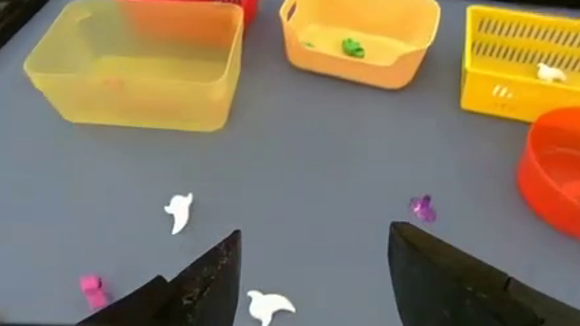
[request] If the photo were mistakenly rotated 180 degrees and then flipped left-to-right, which side of centre would the translucent yellow tray @ <134, 60> be on, left or right?
[reply] left
[request] Which way does the translucent yellow tray @ <134, 60> travel if it's shoved outward, away from the photo's middle, left or right?
[reply] left
